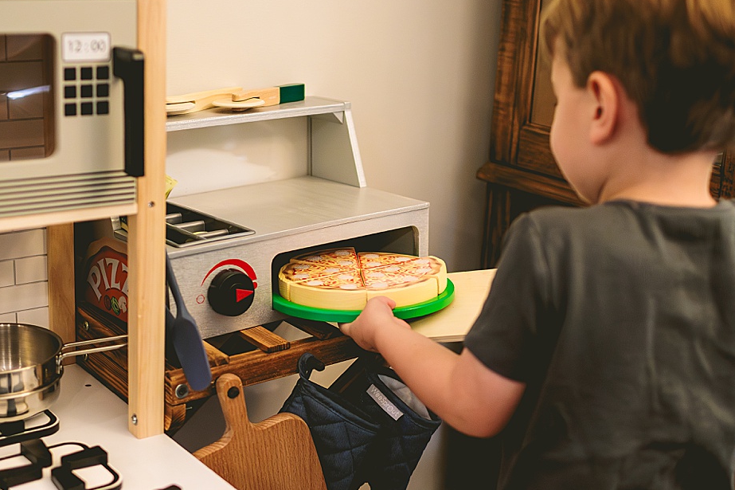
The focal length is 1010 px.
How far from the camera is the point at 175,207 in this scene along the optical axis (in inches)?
64.6

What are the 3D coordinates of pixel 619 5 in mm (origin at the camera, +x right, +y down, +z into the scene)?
(235, -224, 977)

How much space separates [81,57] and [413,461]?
803 millimetres

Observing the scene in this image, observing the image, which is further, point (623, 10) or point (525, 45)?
point (525, 45)

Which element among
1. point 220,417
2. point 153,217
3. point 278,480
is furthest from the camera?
point 220,417

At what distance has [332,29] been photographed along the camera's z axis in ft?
6.20

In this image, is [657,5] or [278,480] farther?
[278,480]

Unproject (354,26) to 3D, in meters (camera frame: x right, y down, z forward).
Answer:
(-0.03, -0.41, 1.92)

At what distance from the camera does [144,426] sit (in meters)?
1.35

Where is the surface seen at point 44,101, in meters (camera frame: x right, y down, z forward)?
(-0.41, -0.18, 1.28)

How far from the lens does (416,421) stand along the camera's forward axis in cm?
154

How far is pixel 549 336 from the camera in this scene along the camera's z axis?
1048 millimetres

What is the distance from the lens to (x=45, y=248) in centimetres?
151

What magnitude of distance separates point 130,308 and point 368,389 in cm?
40

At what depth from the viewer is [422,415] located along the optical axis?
155cm

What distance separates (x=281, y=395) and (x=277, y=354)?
1.76ft

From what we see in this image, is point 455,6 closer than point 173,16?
No

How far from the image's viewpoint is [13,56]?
51.2 inches

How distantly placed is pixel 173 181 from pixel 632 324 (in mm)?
726

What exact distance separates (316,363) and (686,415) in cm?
58

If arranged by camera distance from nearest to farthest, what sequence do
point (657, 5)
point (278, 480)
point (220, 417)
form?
point (657, 5) → point (278, 480) → point (220, 417)

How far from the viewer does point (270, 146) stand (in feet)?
6.10

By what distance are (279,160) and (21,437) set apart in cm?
75
